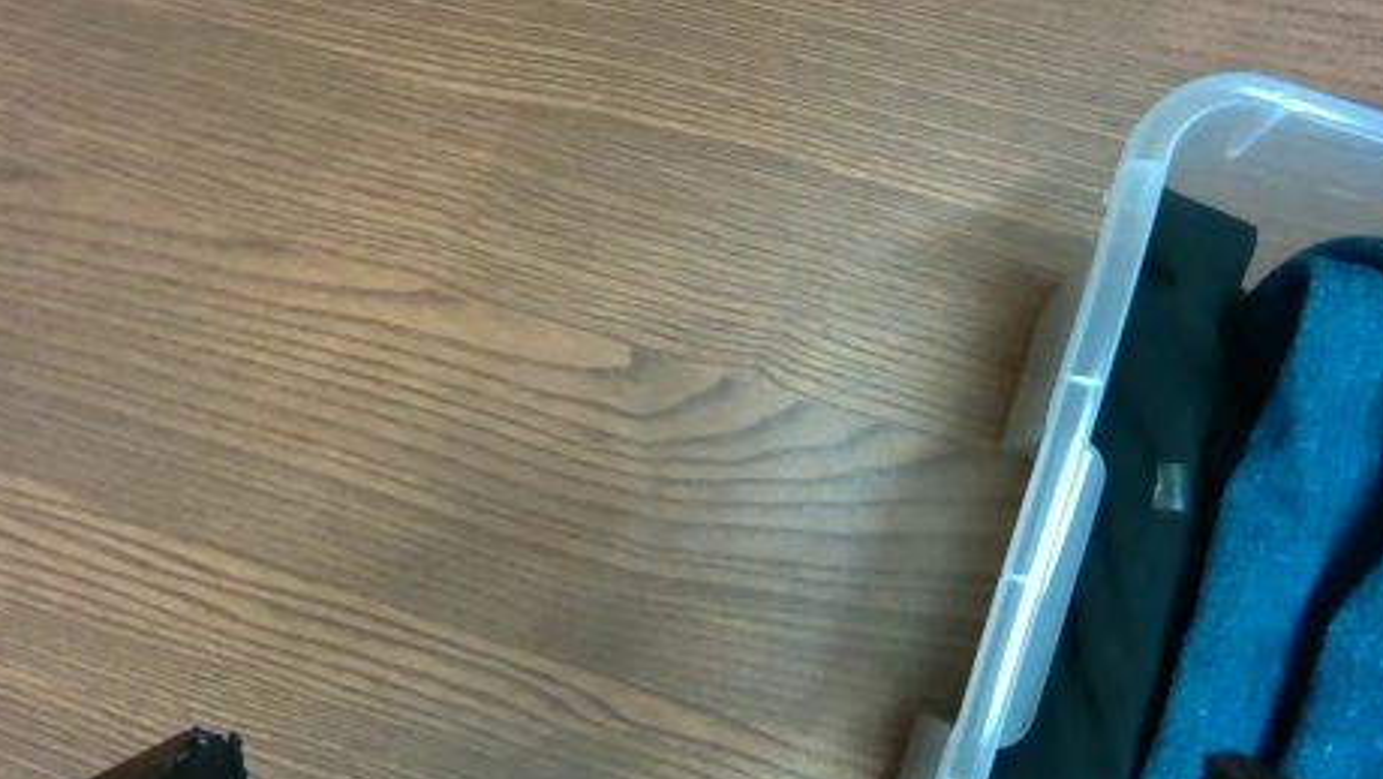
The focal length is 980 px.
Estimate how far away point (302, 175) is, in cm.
39.3
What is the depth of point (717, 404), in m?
0.378
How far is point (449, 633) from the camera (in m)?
0.372
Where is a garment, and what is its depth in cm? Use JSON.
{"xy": [1062, 771], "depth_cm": 25.1}
